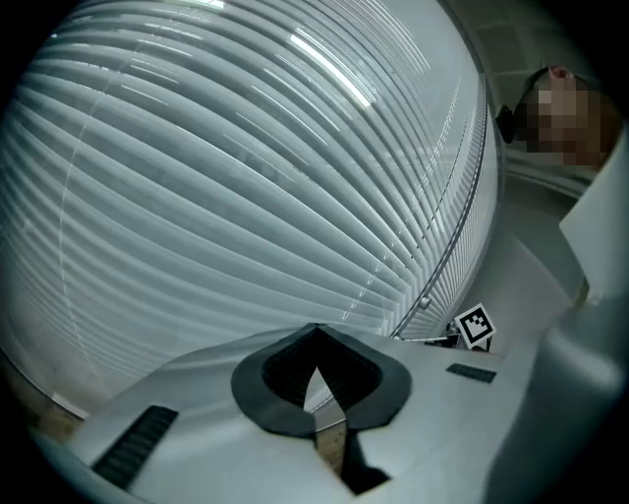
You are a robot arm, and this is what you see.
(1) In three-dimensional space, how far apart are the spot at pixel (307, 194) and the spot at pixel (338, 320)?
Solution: 19.5 cm
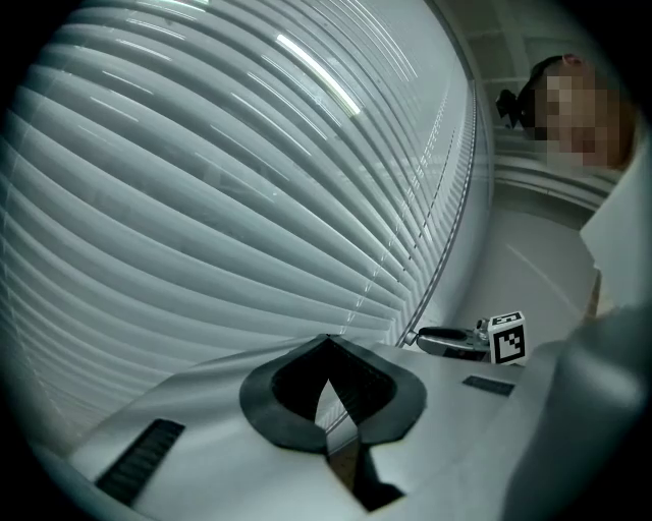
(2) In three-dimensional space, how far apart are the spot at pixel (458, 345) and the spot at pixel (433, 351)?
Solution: 4.8 cm
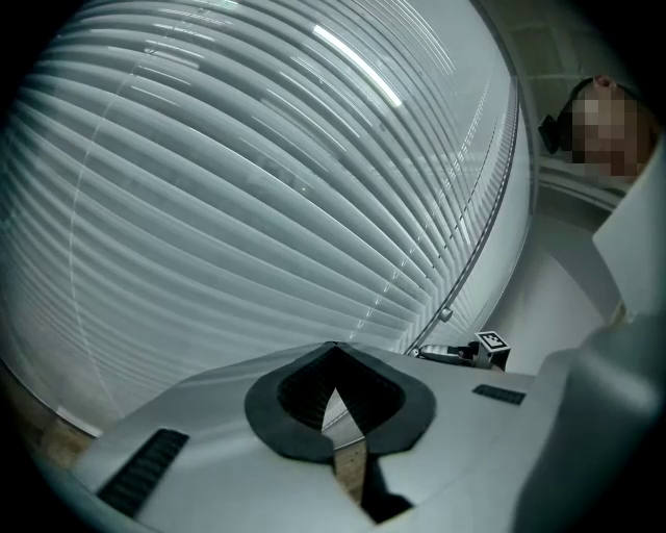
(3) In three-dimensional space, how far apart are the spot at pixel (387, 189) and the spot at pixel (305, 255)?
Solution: 11.7 cm
